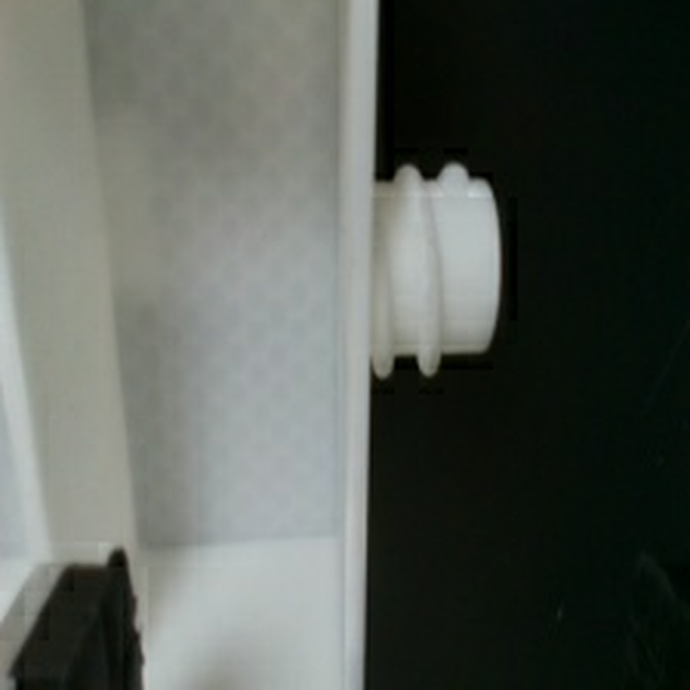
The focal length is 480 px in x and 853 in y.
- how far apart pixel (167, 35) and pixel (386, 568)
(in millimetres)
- 106 millimetres
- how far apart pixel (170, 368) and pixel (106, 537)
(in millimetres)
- 28 millimetres
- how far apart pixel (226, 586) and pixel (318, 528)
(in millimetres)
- 28 millimetres
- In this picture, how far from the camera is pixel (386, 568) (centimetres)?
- 15.5 centimetres
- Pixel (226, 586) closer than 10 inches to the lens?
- yep
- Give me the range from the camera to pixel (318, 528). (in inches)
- 5.8 inches
